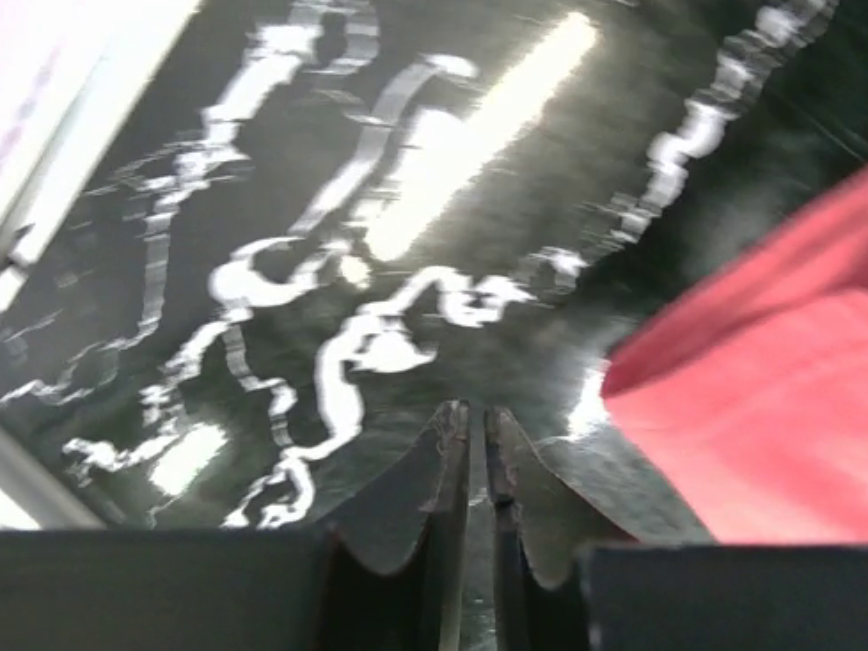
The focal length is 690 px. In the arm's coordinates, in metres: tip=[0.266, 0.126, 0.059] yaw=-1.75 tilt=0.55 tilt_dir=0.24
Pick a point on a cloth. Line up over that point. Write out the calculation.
Cloth: at (847, 389)
Spot straight below the gripper: (521, 345)
Gap right in the image ~ 0.084 m
Gap up in the image ~ -0.002 m
Image right, in the arm's axes = (cos(yaw), sin(yaw)) = (cos(-1.75), sin(-1.75)) = (-0.178, -0.984)
Image up, in the arm's axes = (-sin(yaw), cos(yaw)) = (0.984, -0.178)
Move = gap right * image right + gap up * image up = 0.084 * (-0.178, -0.984) + (-0.002) * (0.984, -0.178) = (-0.017, -0.082) m
Goal = tip + move = (0.266, 0.126) + (-0.017, -0.082) = (0.249, 0.044) m
Length of the move = sqrt((-0.017)**2 + (-0.082)**2) = 0.084 m
Already lined up (within 0.02 m)? 0.084 >= 0.02, so no
